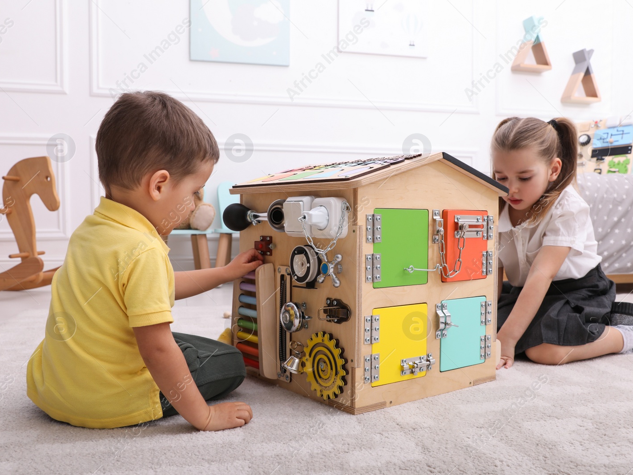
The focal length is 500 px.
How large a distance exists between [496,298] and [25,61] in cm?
237

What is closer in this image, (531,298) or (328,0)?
(531,298)

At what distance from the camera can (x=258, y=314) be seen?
934 millimetres

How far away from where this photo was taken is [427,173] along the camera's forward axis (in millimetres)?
873

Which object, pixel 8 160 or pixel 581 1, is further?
pixel 581 1

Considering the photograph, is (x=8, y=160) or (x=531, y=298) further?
(x=8, y=160)

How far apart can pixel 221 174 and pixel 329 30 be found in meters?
0.95

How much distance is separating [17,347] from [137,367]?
69cm

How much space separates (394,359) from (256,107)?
197 centimetres

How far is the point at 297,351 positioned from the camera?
901mm

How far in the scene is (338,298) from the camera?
0.82 metres

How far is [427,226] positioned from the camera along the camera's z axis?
2.91 feet

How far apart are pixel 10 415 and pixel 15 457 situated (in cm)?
19

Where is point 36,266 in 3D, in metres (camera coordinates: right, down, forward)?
(-1.12, 0.12, 2.02)

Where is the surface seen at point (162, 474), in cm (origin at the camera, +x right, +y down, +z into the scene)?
(-19, 29, 60)

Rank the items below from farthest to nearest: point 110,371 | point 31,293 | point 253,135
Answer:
point 253,135
point 31,293
point 110,371

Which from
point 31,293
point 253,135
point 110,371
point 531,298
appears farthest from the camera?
point 253,135

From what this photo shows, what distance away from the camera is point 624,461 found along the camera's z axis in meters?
0.63

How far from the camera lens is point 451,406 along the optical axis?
841 mm

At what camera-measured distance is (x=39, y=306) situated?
1838mm

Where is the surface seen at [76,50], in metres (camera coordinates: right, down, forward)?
(-1.13, -0.88, 2.37)

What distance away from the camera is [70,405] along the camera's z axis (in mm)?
731

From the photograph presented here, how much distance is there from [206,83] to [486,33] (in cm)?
163
